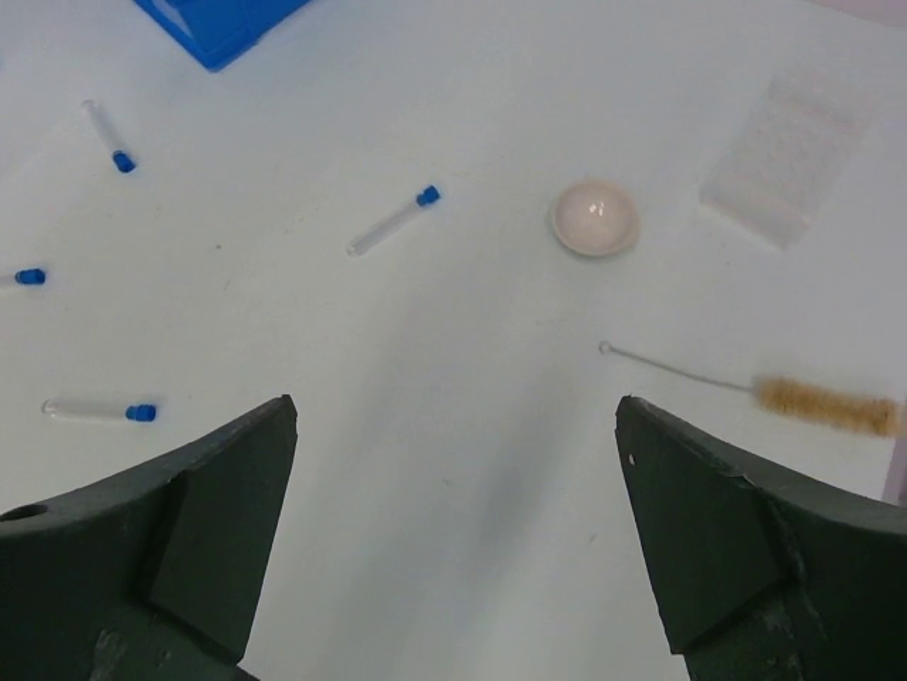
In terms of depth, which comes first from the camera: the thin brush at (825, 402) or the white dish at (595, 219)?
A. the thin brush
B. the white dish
A.
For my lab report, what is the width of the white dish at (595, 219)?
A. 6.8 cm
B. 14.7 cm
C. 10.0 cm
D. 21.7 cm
A.
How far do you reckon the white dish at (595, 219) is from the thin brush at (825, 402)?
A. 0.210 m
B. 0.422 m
A.
